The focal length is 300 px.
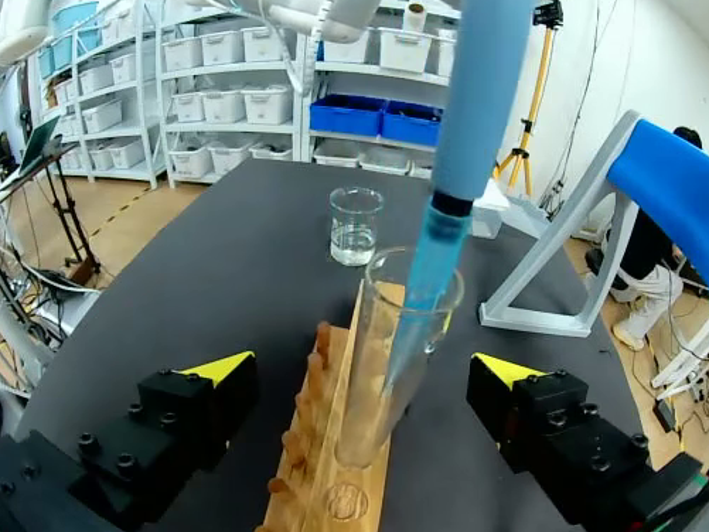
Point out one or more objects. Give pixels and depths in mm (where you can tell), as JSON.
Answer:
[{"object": "wooden rack", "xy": [317, 488], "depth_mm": 117}, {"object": "beaker", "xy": [355, 225]}, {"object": "clear test tube", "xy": [381, 375]}, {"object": "blue-topped pipette stand", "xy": [699, 205]}]

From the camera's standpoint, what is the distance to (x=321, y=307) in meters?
0.32

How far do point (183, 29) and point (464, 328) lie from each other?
284.0 cm

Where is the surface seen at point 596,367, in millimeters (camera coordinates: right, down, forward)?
(294, 129, 260)

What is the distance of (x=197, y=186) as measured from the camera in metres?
2.15

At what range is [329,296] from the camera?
339 mm

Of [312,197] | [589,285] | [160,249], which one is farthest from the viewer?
[589,285]

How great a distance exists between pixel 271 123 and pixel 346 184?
1.43 m

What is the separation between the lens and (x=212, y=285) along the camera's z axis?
0.33 m

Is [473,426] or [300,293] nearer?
[473,426]

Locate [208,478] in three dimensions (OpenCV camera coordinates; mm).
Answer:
(-116, 169, 170)

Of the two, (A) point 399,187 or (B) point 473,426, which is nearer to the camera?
(B) point 473,426

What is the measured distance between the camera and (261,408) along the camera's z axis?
228 mm

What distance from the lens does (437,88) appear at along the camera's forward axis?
1.83 metres

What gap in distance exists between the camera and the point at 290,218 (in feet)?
1.51

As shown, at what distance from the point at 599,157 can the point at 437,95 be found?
207.1 cm

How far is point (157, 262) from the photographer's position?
1.155ft

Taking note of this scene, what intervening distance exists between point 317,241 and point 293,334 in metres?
0.16
